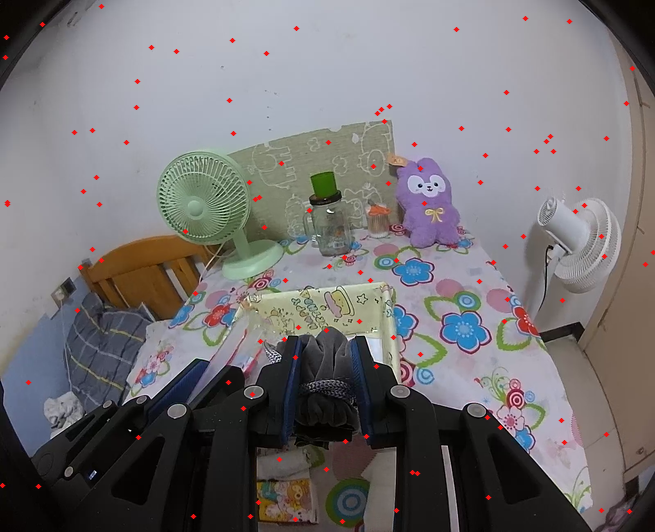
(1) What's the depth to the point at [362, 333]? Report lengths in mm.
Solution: 350 millimetres
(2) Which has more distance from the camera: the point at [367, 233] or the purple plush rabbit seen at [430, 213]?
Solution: The point at [367, 233]
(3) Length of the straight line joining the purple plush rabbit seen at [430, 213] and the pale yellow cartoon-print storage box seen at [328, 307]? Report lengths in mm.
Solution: 341 millimetres
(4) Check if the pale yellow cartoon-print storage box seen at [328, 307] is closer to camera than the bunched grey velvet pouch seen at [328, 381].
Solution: No
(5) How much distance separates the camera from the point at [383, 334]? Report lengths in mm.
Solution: 277 millimetres
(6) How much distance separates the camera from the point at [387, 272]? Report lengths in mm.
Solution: 492 millimetres
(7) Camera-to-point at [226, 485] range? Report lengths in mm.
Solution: 41 millimetres
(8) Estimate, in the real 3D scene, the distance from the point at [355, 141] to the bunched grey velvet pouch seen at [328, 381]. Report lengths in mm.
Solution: 601 millimetres
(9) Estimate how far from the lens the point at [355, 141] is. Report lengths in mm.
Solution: 558 millimetres
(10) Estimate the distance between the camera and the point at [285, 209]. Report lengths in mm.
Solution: 683 millimetres
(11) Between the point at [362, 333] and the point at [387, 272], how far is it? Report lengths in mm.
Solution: 183 millimetres
